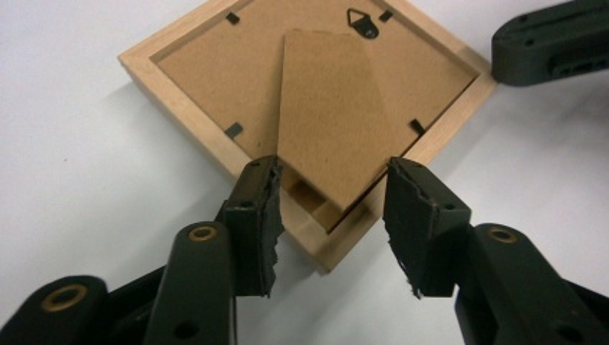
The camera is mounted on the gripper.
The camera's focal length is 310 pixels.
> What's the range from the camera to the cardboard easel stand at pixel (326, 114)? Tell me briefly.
Somewhere near 11.4 cm.
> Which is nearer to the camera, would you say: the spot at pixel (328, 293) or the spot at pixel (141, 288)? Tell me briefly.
The spot at pixel (141, 288), I think.
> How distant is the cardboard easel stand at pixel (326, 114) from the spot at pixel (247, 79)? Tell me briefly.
Looks like 4.0 cm.
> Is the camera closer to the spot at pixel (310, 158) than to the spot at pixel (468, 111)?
Yes
